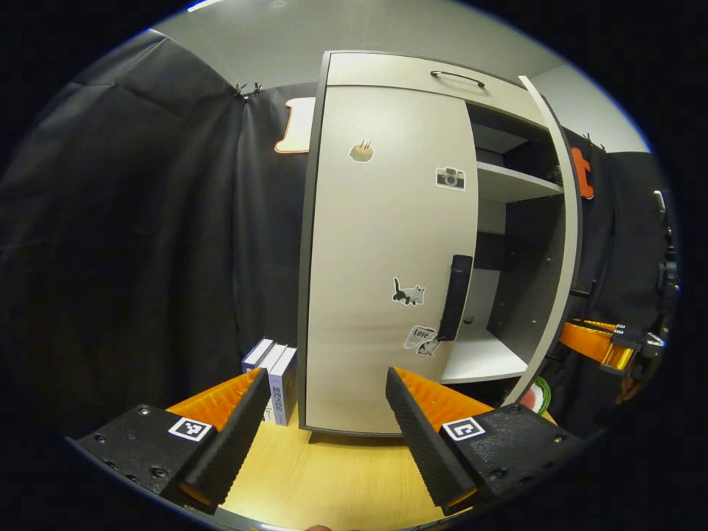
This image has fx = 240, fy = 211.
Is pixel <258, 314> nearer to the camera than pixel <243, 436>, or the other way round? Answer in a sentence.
Pixel <243, 436> is closer to the camera.
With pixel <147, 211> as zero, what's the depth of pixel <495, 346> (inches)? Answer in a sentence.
The gap is 5.9 inches.
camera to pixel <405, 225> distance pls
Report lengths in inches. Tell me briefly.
12.9 inches.
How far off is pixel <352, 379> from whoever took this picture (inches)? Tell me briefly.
14.7 inches.
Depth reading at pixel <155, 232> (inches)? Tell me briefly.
16.1 inches or so.
